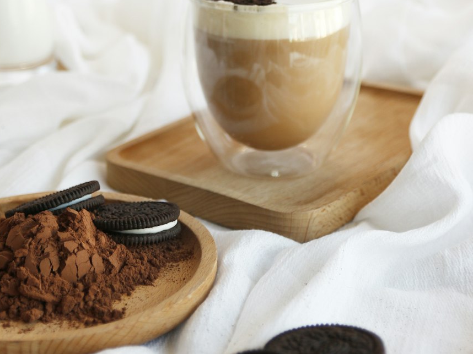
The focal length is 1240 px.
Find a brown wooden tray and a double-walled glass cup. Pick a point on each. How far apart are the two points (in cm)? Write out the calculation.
Brown wooden tray: at (280, 196), depth ≈ 57.4 cm
Double-walled glass cup: at (274, 71), depth ≈ 58.2 cm
Offset in the image plane ≈ 5.8 cm
Depth offset = 58.2 - 57.4 = 0.8 cm
Distance = √(offset in the image plane² + depth offset²) = √(5.8² + 0.8²) = 5.9 cm
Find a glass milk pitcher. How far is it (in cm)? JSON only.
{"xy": [3, 0], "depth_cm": 73.4}
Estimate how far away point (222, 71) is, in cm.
59.3
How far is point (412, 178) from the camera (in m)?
0.548
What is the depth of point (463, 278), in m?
0.507
